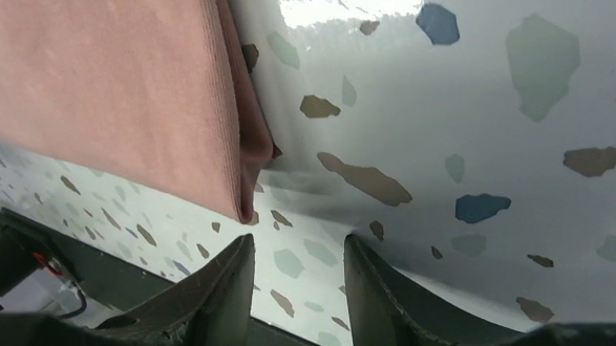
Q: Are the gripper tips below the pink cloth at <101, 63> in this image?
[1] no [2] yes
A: [2]
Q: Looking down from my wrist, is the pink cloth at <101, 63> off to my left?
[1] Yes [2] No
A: [1]
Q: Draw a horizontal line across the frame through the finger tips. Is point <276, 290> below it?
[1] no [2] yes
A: [2]
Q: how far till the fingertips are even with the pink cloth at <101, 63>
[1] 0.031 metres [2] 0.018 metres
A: [1]
